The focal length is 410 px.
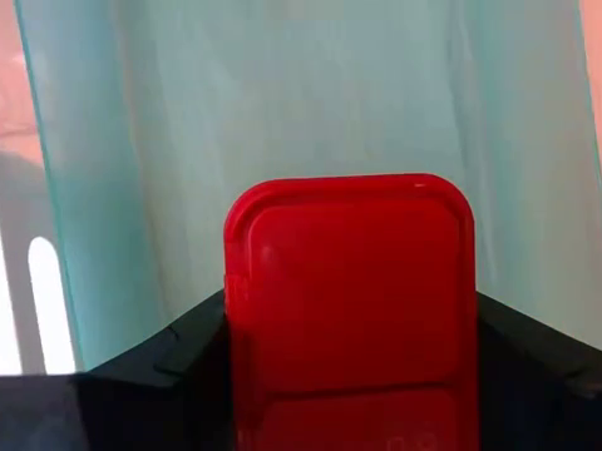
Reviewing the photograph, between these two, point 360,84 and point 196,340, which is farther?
point 360,84

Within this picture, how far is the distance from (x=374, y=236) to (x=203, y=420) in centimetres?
4.3

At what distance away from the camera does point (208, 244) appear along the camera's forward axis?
0.201 meters

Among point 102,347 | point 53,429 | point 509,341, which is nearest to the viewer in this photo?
point 53,429

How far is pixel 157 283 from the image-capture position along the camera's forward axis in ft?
0.659

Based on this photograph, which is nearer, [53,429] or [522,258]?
[53,429]

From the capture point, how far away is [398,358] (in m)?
0.074

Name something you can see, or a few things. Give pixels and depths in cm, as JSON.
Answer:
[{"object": "red boxy tin", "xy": [348, 288], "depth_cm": 7.3}, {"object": "lid", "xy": [348, 252], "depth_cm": 7.3}]

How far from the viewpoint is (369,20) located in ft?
0.655

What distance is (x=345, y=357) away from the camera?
74 mm

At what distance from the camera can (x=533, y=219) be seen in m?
0.202

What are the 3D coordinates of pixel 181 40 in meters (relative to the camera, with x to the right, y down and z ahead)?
(-0.058, -0.090, 0.199)

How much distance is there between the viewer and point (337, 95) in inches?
7.88

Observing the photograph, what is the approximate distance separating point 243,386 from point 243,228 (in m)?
0.029

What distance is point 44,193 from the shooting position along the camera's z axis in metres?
0.199

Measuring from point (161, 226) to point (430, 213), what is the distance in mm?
157

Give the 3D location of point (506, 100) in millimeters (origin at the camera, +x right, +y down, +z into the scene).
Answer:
(103, -62, 201)

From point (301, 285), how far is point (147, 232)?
0.485 ft
